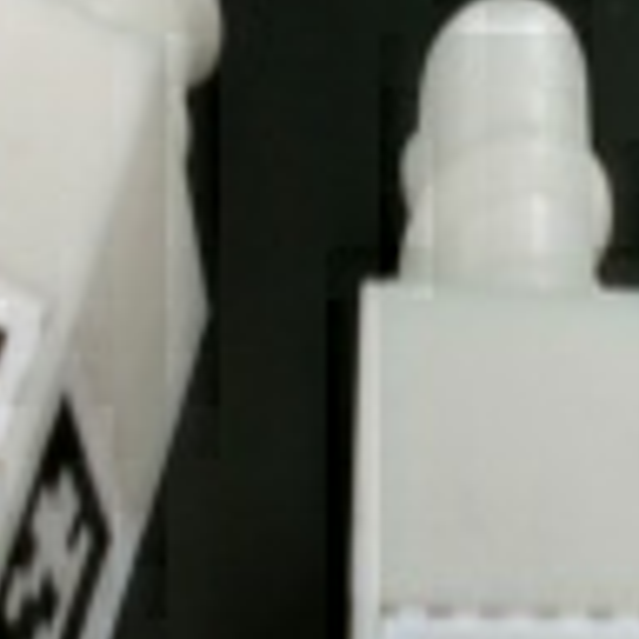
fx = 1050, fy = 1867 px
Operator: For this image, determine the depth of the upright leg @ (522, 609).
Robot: 0.090 m
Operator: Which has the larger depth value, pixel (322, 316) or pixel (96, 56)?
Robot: Pixel (322, 316)
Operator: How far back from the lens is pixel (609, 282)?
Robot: 0.134 m
